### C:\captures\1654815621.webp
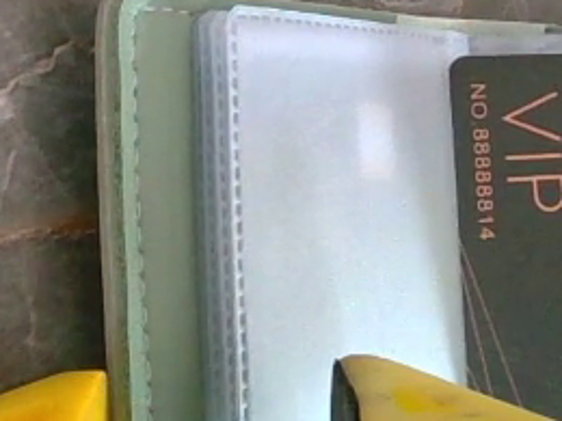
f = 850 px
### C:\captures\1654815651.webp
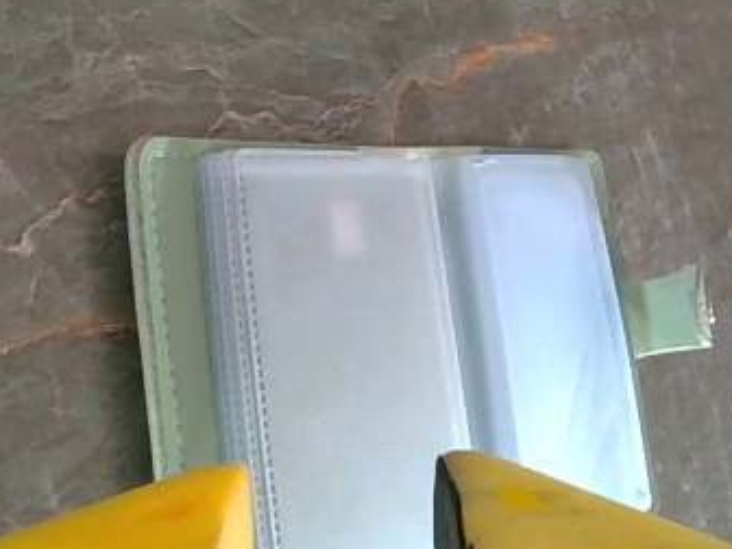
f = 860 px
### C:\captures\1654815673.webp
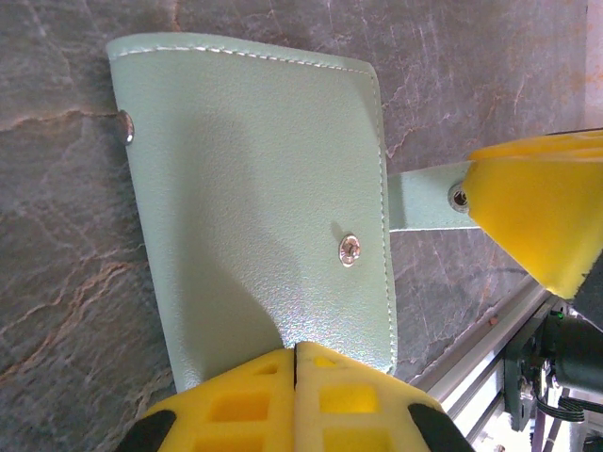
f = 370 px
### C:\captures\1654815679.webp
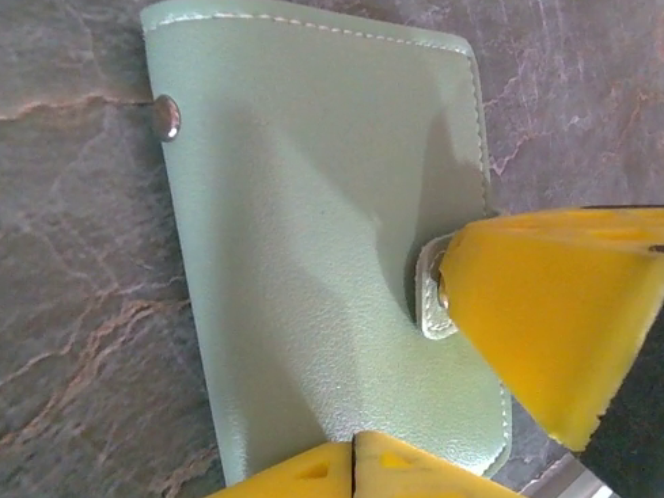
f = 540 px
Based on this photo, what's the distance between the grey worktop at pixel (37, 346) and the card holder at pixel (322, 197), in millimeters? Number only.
47
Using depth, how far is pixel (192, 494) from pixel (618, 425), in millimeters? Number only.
70
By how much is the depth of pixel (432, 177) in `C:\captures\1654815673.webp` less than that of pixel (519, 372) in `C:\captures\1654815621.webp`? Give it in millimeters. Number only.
22
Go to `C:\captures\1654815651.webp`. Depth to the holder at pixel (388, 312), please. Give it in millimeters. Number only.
172
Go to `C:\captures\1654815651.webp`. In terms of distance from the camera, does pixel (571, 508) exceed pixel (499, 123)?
nope
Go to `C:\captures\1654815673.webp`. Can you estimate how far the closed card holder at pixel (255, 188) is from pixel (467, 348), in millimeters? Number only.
198
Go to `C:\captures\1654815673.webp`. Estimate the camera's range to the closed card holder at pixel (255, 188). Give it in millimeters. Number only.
83
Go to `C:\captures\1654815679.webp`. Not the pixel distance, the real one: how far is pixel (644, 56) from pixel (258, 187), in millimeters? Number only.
252
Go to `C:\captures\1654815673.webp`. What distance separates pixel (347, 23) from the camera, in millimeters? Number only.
131
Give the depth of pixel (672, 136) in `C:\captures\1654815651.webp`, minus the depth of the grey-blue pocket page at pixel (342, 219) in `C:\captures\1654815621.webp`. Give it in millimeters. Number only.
188
